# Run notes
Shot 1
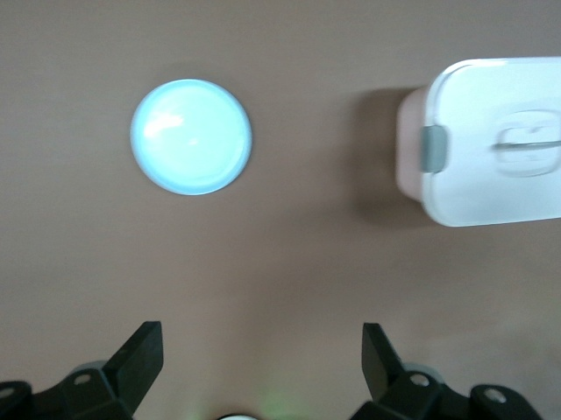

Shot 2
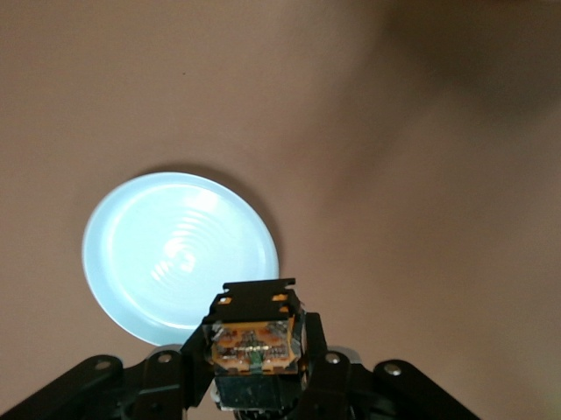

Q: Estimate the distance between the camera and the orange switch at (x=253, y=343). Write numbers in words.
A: twelve centimetres
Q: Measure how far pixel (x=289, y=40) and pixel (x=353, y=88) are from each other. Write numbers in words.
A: seven centimetres
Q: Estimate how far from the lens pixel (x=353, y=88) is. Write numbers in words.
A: thirty centimetres
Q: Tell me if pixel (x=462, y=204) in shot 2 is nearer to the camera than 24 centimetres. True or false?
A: false
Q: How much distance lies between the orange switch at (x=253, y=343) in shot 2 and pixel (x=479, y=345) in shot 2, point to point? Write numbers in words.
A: thirty-six centimetres
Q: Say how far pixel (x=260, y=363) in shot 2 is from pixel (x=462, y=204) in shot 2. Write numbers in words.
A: twenty-eight centimetres
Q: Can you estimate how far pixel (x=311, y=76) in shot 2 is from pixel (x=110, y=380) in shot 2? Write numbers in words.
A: twenty-seven centimetres
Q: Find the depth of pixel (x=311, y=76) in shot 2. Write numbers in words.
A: thirty centimetres
